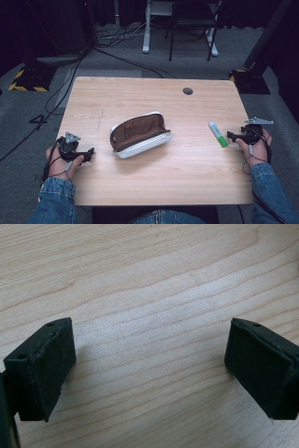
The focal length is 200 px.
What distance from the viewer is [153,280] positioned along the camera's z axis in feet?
0.401

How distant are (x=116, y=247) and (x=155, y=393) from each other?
95mm

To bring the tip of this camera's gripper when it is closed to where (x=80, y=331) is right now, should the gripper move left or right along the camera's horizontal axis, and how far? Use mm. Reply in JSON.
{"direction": "left", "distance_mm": 34}

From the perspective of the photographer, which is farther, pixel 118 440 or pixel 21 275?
pixel 21 275

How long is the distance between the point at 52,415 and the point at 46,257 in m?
0.095

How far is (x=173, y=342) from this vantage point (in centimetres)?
10.6

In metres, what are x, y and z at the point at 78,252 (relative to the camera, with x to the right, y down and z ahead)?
(-0.046, -0.054, 0.128)

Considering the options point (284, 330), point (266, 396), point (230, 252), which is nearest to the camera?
point (266, 396)

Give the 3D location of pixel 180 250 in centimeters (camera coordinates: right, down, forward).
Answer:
(2.0, -5.6, 13.5)

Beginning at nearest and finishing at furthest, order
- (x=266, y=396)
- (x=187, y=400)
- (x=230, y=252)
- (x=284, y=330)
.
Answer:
(x=266, y=396)
(x=187, y=400)
(x=284, y=330)
(x=230, y=252)

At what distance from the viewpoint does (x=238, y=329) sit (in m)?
0.086

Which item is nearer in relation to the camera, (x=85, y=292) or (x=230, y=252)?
(x=85, y=292)

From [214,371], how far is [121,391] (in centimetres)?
4.6

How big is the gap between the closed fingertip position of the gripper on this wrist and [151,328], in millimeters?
3

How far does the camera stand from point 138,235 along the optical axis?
138mm

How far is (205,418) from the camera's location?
0.304 feet

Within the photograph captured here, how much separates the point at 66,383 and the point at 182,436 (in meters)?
0.057

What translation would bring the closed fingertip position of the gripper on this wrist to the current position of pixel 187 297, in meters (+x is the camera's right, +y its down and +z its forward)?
(0.024, -0.018, 0.011)

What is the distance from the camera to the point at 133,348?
0.103 m

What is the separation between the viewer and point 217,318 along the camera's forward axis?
0.115 meters

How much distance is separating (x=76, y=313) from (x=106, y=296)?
0.065ft

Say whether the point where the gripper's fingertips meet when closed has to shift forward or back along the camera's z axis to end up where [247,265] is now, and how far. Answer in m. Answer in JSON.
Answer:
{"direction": "forward", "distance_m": 0.026}

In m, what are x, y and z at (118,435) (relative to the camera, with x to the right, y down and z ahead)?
(-0.013, 0.043, 0.086)

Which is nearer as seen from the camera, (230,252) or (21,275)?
(21,275)

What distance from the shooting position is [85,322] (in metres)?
0.107

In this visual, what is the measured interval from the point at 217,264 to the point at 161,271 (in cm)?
3.7

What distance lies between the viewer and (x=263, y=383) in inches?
2.96
